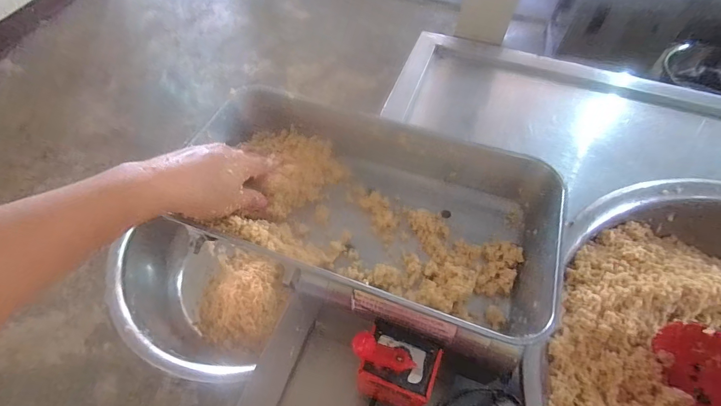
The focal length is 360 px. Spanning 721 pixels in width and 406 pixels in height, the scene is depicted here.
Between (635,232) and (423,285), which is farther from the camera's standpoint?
(635,232)

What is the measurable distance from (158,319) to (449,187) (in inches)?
29.54

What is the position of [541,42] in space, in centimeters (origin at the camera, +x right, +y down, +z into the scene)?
(114.9, -101.8, 230.3)

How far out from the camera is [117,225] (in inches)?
10.74

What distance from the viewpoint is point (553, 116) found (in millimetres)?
864

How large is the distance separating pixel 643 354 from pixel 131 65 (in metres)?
2.53

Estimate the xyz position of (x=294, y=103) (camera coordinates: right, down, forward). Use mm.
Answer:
(-82, -123, 448)

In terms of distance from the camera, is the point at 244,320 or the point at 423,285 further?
the point at 244,320

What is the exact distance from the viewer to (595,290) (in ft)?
1.38

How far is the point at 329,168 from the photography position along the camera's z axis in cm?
44.8

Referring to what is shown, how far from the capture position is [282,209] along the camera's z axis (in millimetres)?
414

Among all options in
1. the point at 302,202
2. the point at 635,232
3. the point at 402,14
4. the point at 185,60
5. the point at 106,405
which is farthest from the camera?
the point at 402,14

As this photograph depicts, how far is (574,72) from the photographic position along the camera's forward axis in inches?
38.19

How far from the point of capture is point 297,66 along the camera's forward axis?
213.9 centimetres

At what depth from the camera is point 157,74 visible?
206.0 centimetres

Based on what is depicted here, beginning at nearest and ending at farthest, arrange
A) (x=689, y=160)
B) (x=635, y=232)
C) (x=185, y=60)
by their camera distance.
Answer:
(x=635, y=232)
(x=689, y=160)
(x=185, y=60)

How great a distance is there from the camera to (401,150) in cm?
43.3

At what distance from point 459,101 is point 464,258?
2.022ft

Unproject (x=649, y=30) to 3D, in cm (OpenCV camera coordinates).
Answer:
(127.6, -76.1, 159.8)

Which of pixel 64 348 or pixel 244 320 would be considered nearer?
pixel 244 320

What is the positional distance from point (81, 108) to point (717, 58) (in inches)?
133.41

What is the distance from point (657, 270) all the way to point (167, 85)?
7.352ft

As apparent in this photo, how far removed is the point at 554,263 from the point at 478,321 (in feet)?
0.30
